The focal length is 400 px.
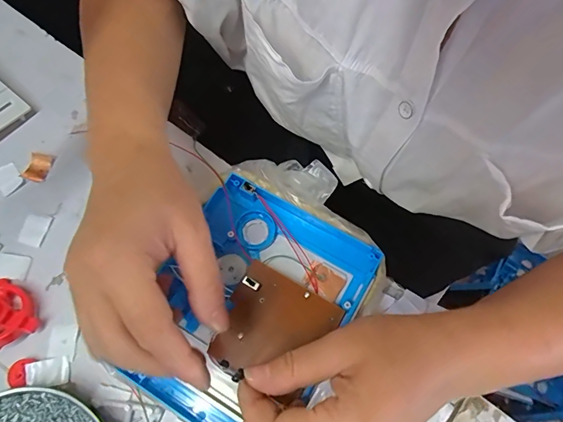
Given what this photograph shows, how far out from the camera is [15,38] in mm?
409

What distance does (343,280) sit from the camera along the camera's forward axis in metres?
0.296

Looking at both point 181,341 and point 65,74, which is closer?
point 181,341

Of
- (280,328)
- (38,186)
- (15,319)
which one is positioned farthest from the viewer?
(38,186)

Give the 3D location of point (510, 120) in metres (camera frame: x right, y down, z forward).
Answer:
(0.126, -0.049, 0.223)

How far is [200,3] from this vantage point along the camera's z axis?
308 mm

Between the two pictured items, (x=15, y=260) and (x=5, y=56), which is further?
(x=5, y=56)

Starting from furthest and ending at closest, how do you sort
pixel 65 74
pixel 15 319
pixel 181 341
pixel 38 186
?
pixel 65 74, pixel 38 186, pixel 15 319, pixel 181 341

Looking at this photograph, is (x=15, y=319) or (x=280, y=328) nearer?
(x=280, y=328)

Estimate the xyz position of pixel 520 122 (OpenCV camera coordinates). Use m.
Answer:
(0.130, -0.048, 0.222)

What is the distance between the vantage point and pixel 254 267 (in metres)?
0.288

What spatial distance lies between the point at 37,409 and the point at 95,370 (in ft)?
0.142

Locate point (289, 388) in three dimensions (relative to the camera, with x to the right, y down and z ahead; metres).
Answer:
(0.005, 0.095, 0.212)

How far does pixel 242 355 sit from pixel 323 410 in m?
0.089

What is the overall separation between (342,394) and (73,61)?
1.315 ft

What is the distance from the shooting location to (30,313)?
0.313 metres

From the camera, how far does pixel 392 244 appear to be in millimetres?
425

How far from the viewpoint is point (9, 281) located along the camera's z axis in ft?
1.063

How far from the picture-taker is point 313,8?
0.248 metres

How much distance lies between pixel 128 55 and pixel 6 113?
0.169 m

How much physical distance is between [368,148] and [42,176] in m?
0.284

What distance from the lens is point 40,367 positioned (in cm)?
29.9

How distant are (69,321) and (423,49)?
0.315 metres
